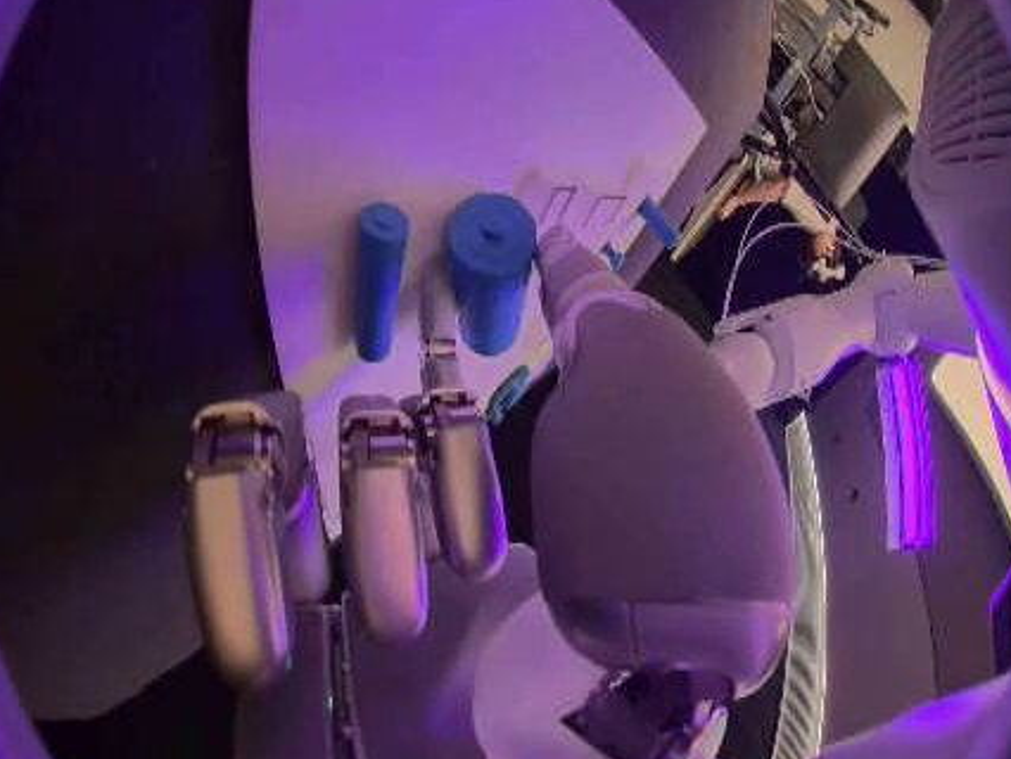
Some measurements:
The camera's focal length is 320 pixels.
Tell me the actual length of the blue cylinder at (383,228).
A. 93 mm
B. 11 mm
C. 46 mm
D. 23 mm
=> C
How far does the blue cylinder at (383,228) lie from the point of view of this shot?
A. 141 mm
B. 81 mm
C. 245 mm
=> B
